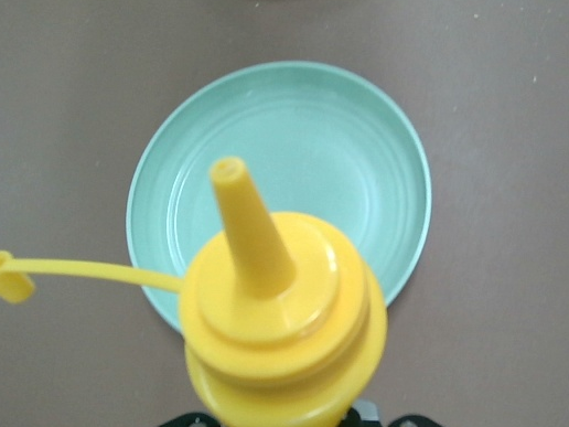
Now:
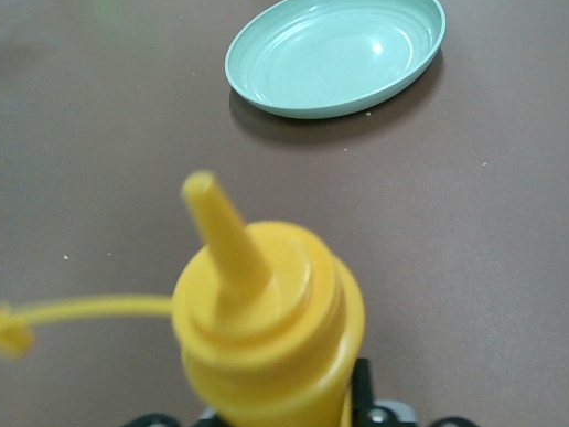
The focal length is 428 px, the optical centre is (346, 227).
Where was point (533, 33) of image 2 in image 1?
[544, 236]
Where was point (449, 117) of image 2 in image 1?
[402, 371]
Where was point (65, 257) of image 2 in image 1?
out of view
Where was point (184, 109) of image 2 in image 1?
[83, 239]
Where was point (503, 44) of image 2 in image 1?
[500, 247]
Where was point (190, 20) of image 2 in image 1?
[98, 34]
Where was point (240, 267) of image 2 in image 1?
moved
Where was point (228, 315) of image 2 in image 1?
moved
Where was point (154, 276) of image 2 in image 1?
out of view
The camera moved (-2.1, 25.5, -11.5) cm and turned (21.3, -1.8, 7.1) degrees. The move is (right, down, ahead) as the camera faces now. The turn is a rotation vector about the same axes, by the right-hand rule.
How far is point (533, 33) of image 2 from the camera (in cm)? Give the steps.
Same point in image 1: (544, 236)
Lens distortion: small
Without the rotation = (544, 236) rotated by (-21.3, 1.8, -7.1) degrees = (585, 376)
Parallax in y = 376 - 33 = 343 px
Pixels from centre = 376 - 227 = 149 px
Depth = (focal length * move down - pixels from centre * move ahead) / parallax = (428 * 25.5 - 149 * (-11.5)) / 343 = (10914 - (-1713.5)) / 343 = 12627.5 / 343 = 36.8 cm
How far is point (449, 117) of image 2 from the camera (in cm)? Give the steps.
Same point in image 1: (402, 371)
Lens distortion: small
Without the rotation = (402, 371) rotated by (-21.3, 1.8, -7.1) degrees = (464, 574)
Parallax in y = 574 - 117 = 457 px
Pixels from centre = 574 - 227 = 347 px
Depth = (focal length * move down - pixels from centre * move ahead) / parallax = (428 * 25.5 - 347 * (-11.5)) / 457 = (10914 - (-3990.5)) / 457 = 14904.5 / 457 = 32.6 cm
